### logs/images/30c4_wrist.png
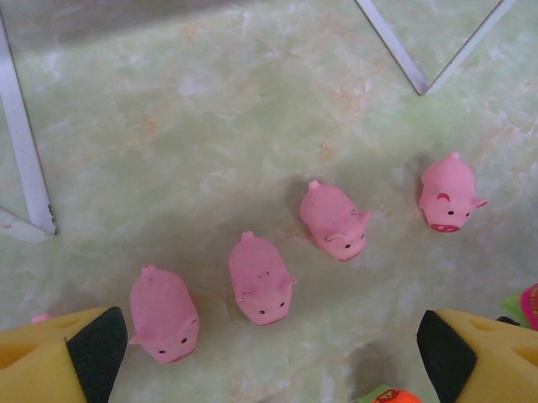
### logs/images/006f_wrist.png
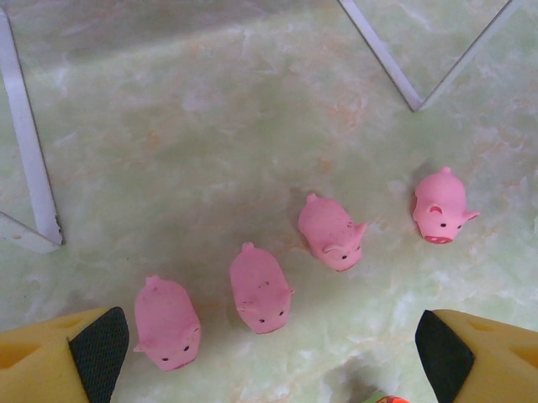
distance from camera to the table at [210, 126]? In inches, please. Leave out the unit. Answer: 9.5
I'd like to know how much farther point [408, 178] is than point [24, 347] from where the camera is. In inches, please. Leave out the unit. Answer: 6.9
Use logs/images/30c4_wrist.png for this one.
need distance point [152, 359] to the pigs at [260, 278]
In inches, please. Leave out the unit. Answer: 2.9
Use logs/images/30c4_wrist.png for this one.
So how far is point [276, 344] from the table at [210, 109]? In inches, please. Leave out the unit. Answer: 6.3
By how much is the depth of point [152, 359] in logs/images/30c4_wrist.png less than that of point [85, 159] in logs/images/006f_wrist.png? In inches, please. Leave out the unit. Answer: 1.8
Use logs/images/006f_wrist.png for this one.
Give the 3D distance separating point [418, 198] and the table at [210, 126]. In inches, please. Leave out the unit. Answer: 6.1
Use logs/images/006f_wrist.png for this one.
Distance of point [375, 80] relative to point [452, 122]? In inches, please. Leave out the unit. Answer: 2.8
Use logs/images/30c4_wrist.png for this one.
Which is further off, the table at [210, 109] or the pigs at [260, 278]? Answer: table
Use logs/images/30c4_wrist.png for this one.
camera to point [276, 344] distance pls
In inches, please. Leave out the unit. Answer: 7.3
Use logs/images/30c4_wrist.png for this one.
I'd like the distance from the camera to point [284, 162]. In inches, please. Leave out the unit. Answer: 8.8
